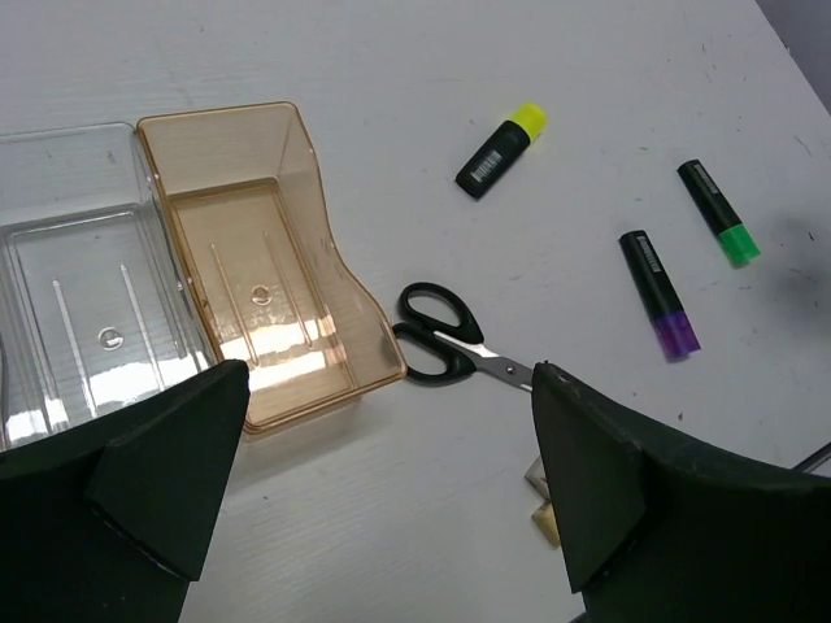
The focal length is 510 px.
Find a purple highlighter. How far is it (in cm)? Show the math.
Location: (662, 304)
Edge pixels: (630, 233), (685, 356)
Size in pixels = √((685 − 630)² + (356 − 233)²) = 135 px
Physical size ≈ 10.5 cm
Depth = focal length × physical size / size in pixels = 510 × 10.5 / 135 = 39.7 cm
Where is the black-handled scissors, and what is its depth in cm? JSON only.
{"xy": [457, 344], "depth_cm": 32.5}
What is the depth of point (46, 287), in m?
0.261
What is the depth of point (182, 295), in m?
0.283
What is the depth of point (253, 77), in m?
0.347
